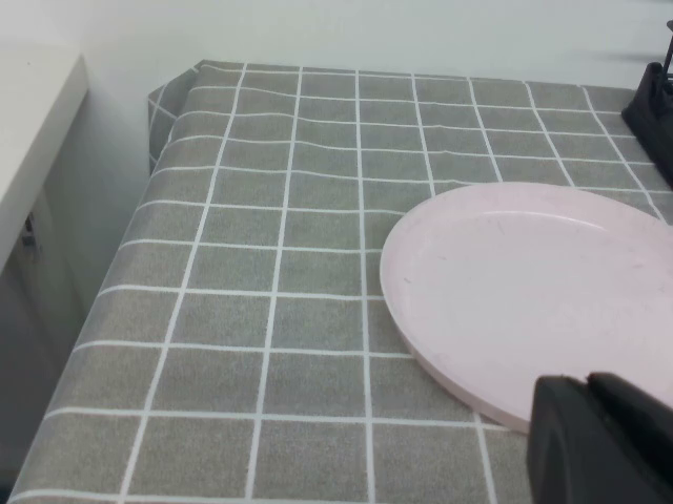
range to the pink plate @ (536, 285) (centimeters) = 36
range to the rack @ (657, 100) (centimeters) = 48
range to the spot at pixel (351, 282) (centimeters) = 35
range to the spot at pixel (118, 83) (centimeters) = 57
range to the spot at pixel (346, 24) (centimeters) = 53
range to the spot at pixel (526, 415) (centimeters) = 28
